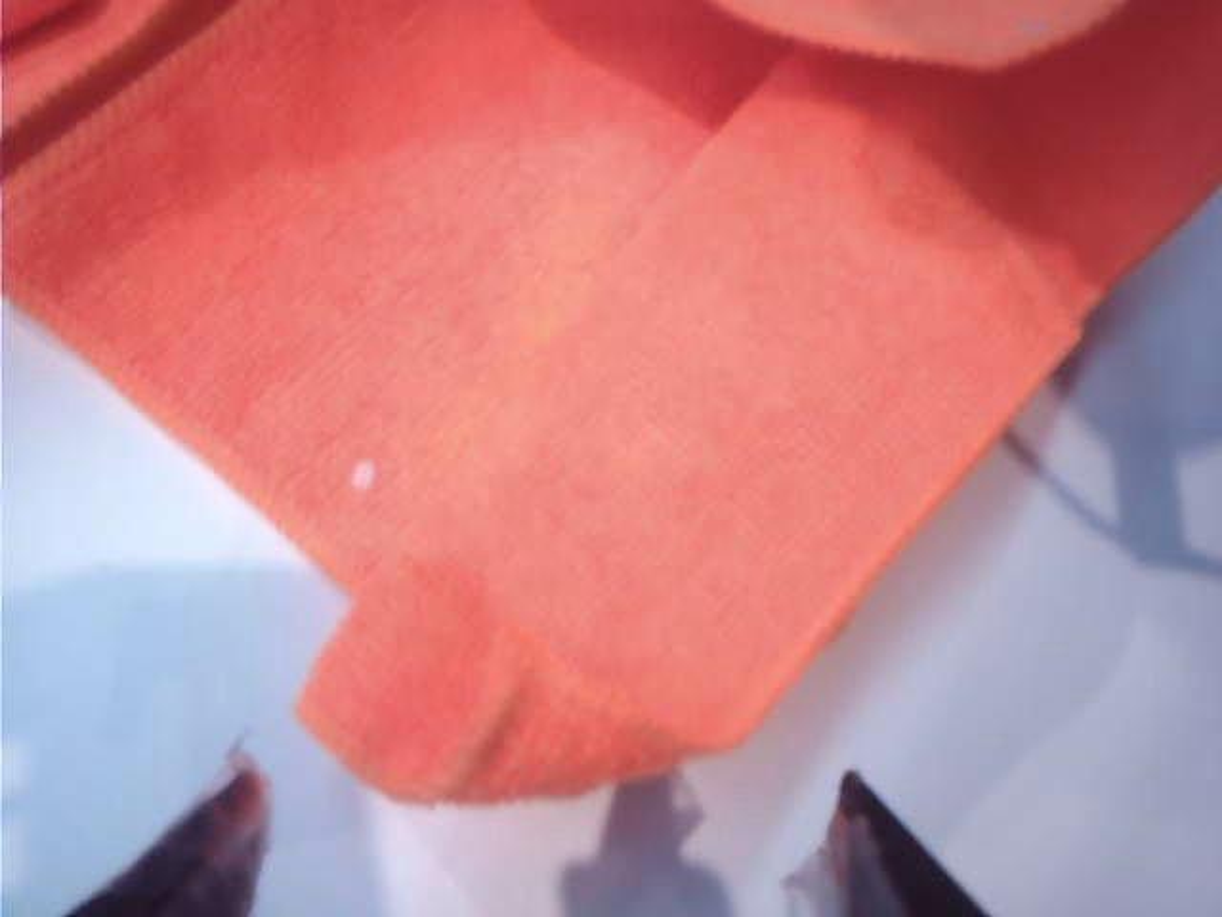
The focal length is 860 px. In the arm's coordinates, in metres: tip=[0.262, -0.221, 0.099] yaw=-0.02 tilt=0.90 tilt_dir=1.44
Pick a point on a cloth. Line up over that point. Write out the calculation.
Cloth: pixel (600, 323)
Going straight down, the gripper lands at: (523, 809)
Error right in the picture ≈ 0.008 m
Error up in the picture ≈ 0.083 m
Picture right, in the arm's axes = (cos(yaw), sin(yaw)) = (cos(-0.02), sin(-0.02)) = (1.000, -0.020)
Picture up, in the arm's axes = (-sin(yaw), cos(yaw)) = (0.020, 1.000)
Move = error right × picture right + error up × picture up = 0.008 × (1.000, -0.020) + 0.083 × (0.020, 1.000) = (0.010, 0.083) m
Goal = tip + move = (0.262, -0.221) + (0.010, 0.083) = (0.272, -0.138) m
Length of the move = √(0.010² + 0.083²) = 0.084 m
Already lined up (within 0.02 m)? 0.084 ≥ 0.02, so no
